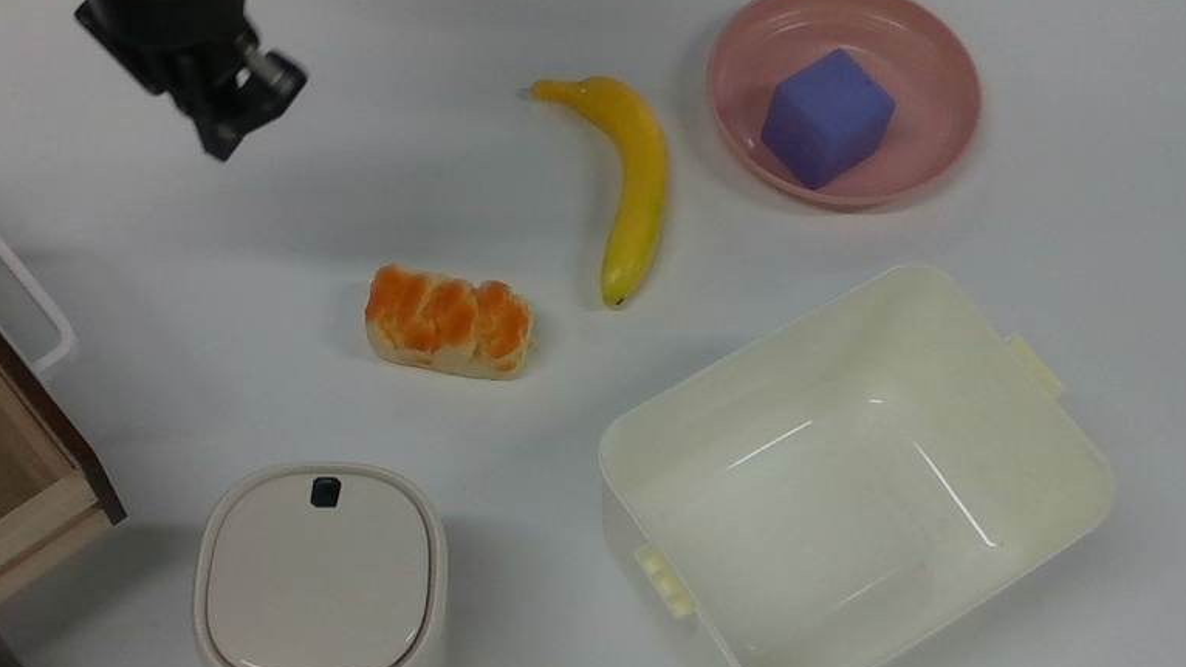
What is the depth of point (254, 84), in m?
0.691
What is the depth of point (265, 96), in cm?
68.2
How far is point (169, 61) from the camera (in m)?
0.700
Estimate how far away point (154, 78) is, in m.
0.728
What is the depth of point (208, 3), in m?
0.631
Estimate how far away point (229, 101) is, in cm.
72.7
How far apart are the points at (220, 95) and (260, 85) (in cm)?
3.9
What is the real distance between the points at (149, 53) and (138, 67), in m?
0.039
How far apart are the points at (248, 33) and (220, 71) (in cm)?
2.6
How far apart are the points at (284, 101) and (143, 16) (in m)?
0.084
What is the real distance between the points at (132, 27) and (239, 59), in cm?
5.5
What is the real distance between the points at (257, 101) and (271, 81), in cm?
1.4
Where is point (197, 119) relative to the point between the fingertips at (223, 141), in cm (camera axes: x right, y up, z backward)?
-0.7, 0.5, 3.3
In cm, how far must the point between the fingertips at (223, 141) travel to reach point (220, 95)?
6.3
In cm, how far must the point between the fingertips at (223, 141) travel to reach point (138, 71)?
6.7
